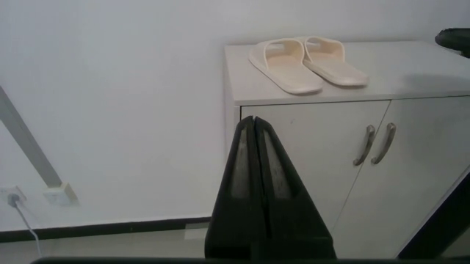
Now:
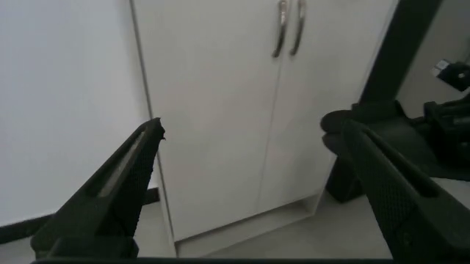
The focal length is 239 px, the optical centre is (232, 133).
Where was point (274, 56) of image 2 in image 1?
[355, 164]
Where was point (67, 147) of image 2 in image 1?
[165, 174]
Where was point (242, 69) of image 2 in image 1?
[323, 171]
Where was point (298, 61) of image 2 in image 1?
[379, 169]
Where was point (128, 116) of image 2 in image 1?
[214, 159]
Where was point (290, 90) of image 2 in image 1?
[365, 186]
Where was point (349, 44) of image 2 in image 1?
[439, 155]
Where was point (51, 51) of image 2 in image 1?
[169, 110]
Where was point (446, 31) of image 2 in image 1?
out of view
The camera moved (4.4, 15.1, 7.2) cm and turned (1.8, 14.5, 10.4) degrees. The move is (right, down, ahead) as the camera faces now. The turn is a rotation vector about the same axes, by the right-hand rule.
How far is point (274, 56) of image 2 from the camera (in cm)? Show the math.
Match in image 1: (355, 164)
Lens distortion: small
With the camera's turn undone = (355, 164) rotated by (-1.8, -14.5, -10.4) degrees = (290, 153)
Disparity in y = 153 - 56 = 97 px
Pixels from centre = 153 - 133 = 20 px
Depth = (focal length * move down - pixels from centre * move ahead) / disparity = (239 * 15.1 - 20 * 7.2) / 97 = (3608.9 - 144) / 97 = 3464.9 / 97 = 35.7 cm
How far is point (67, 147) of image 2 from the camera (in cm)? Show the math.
Match in image 1: (165, 174)
Lens distortion: small
With the camera's turn undone = (165, 174) rotated by (-1.8, -14.5, -10.4) degrees = (103, 205)
Disparity in y = 205 - 147 = 58 px
Pixels from centre = 205 - 133 = 72 px
Depth = (focal length * move down - pixels from centre * move ahead) / disparity = (239 * 15.1 - 72 * 7.2) / 58 = (3608.9 - 518.4) / 58 = 3090.5 / 58 = 53.3 cm
